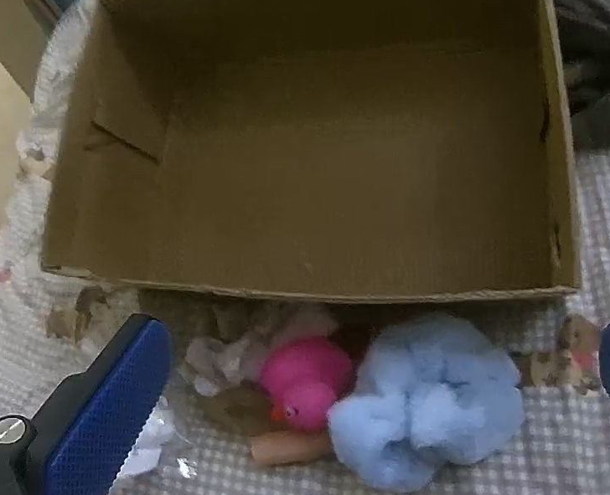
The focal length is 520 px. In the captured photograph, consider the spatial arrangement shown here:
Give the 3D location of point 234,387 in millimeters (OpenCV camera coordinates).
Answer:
(-40, 76, 272)

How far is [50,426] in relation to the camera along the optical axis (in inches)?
3.07

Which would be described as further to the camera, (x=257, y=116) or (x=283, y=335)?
(x=257, y=116)

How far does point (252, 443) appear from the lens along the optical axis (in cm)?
25.2

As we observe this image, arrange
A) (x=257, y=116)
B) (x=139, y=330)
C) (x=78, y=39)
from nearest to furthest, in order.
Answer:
(x=139, y=330) → (x=257, y=116) → (x=78, y=39)

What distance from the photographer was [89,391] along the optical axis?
0.288 feet

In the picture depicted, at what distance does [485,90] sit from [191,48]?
21.6 centimetres

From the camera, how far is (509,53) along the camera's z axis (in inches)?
11.68

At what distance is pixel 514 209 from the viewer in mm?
283

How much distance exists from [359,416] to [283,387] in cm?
5.5

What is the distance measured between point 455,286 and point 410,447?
0.114 metres

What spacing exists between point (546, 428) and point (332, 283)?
5.98 inches

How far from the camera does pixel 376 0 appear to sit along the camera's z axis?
11.19 inches

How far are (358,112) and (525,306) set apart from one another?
0.540ft

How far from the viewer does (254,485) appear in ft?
0.814

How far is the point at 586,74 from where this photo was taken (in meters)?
0.280

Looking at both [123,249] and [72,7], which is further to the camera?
[72,7]

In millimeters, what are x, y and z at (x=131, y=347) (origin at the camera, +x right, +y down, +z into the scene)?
(-36, 21, 102)

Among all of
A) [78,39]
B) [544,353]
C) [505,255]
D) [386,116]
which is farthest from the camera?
[78,39]

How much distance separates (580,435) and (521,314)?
3.11 inches

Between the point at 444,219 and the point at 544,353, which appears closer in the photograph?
the point at 544,353

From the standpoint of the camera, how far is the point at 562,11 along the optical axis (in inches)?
10.70

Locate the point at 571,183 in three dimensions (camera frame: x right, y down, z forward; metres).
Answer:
(0.105, -0.024, 0.183)
